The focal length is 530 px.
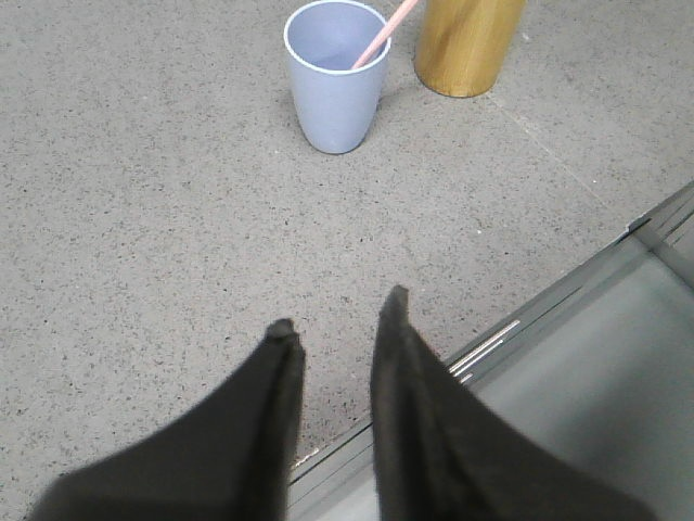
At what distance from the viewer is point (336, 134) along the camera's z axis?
1.421 feet

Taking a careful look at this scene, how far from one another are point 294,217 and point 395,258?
3.49 inches

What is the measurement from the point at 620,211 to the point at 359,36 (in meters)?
0.259

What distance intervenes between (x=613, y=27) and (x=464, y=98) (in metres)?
0.202

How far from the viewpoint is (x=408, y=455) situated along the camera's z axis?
0.090 m

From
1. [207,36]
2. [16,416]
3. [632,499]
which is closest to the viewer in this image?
[632,499]

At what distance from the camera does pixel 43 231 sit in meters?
0.417

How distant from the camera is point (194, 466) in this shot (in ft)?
0.210

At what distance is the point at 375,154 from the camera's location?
469 millimetres

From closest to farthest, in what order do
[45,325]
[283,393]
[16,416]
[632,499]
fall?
[632,499]
[283,393]
[16,416]
[45,325]

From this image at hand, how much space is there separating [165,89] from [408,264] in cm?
28.2

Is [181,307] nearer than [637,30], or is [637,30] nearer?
[181,307]

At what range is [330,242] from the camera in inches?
16.62

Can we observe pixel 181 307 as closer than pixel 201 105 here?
Yes

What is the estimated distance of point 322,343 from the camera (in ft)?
1.246

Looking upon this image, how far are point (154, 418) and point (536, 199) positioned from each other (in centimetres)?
33.8

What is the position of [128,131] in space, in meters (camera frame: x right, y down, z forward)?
(-0.193, -0.092, 0.471)

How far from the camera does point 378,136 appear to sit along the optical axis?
18.90 inches

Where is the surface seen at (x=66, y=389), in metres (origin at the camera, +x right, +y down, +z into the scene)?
(-0.188, 0.102, 0.358)

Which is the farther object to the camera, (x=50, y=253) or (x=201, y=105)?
(x=201, y=105)

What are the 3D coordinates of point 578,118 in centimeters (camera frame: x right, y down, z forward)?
(21.5, -11.0, 49.9)

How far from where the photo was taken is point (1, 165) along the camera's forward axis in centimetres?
44.8

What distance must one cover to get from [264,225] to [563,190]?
0.255m
